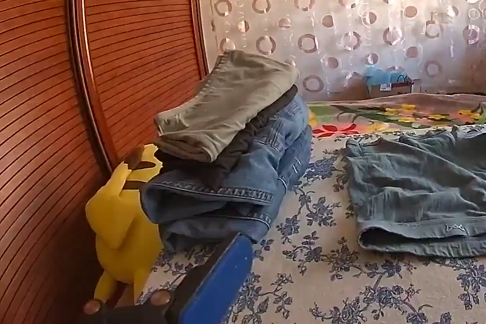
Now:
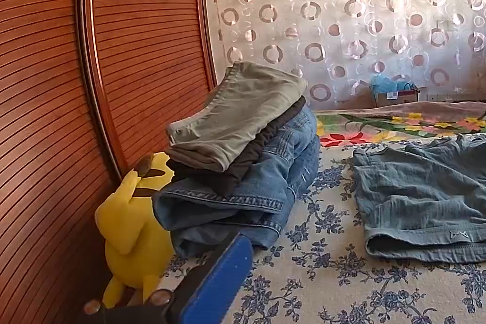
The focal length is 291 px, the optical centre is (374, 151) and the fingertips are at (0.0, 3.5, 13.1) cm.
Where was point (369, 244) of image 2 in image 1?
[362, 237]
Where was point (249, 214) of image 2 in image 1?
[238, 206]
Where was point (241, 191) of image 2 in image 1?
[230, 182]
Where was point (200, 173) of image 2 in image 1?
[188, 164]
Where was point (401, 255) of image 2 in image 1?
[395, 248]
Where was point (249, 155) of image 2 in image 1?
[238, 145]
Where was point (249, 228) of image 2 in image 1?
[238, 221]
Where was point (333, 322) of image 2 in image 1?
[325, 319]
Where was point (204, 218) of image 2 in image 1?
[191, 210]
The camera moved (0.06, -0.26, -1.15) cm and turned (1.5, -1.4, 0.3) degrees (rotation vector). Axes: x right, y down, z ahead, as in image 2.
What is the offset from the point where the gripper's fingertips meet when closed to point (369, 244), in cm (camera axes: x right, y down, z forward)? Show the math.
Same point in image 1: (362, 237)
Lens distortion: small
Corrected for the turn = (362, 237) rotated by (-1.5, 1.4, -0.3) degrees = (370, 245)
Disparity in x = 370 - 369 = 1 px, too small to triangulate
Depth ≈ 31.2 cm
Right of the camera ≈ -0.6 cm
Down from the camera ≈ 10.3 cm
Offset = (right, down, depth) - fingertips = (-0.6, 10.3, 31.2) - (0.0, 3.5, 13.1) = (-0.6, 6.8, 18.1) cm
Between the fingers? no
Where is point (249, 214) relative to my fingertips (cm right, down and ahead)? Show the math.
Same point in image 1: (238, 206)
Lens distortion: too large to triangulate
Depth ≈ 30.3 cm
Right of the camera ≈ -14.2 cm
Down from the camera ≈ 7.2 cm
Offset = (right, down, depth) - fingertips = (-14.2, 7.2, 30.3) - (0.0, 3.5, 13.1) = (-14.2, 3.7, 17.2) cm
Between the fingers? no
